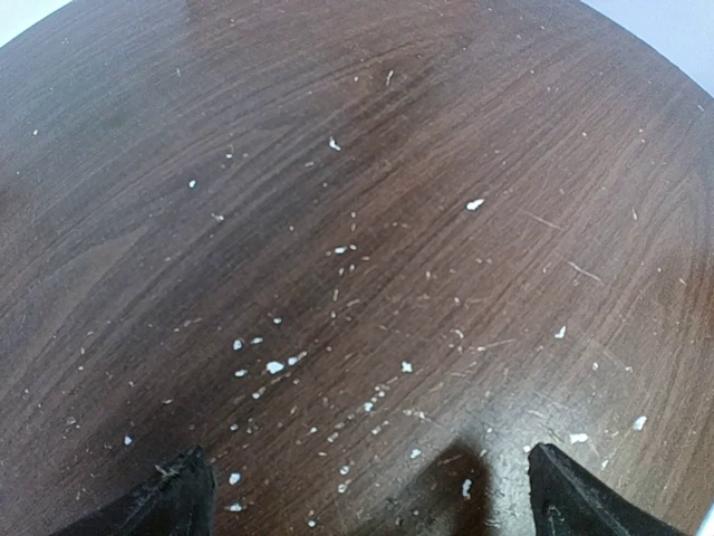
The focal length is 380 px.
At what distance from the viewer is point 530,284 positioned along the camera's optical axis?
0.141 m

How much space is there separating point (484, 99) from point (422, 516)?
20.3 centimetres

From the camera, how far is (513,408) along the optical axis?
12.0 centimetres

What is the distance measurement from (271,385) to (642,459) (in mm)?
147

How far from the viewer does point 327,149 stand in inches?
6.44

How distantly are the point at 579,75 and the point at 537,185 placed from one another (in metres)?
0.138

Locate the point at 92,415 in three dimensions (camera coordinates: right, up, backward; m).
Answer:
(-0.102, -0.051, -0.107)

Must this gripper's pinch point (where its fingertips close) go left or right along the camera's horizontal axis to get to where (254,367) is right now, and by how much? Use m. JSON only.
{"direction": "left", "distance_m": 0.039}

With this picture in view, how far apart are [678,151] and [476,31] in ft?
0.565

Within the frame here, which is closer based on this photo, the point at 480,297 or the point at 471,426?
the point at 471,426

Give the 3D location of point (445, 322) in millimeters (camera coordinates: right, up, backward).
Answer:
(28, -15, -132)

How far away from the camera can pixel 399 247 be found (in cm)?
14.4

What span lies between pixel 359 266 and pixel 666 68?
15.45 inches

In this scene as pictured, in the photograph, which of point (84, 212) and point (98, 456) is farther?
point (84, 212)

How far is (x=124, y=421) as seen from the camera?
0.353 ft

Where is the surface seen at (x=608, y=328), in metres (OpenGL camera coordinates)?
(0.101, -0.021, -0.134)

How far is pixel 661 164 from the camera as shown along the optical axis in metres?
0.185

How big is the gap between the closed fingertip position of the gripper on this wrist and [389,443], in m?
0.020

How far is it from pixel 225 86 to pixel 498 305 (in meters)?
0.181

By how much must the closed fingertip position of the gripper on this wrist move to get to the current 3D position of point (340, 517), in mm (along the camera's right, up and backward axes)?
(-9, -23, -8)

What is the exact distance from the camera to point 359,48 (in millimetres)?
204

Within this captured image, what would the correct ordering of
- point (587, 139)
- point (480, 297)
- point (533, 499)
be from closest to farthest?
point (533, 499) < point (480, 297) < point (587, 139)

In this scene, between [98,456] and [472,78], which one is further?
[472,78]

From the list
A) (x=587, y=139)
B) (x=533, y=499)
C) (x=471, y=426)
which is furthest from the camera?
(x=587, y=139)

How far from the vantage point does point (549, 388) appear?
12.3cm

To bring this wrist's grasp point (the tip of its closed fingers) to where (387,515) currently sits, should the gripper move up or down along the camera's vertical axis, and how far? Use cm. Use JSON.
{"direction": "down", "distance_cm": 2.2}

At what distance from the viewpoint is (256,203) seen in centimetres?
14.9
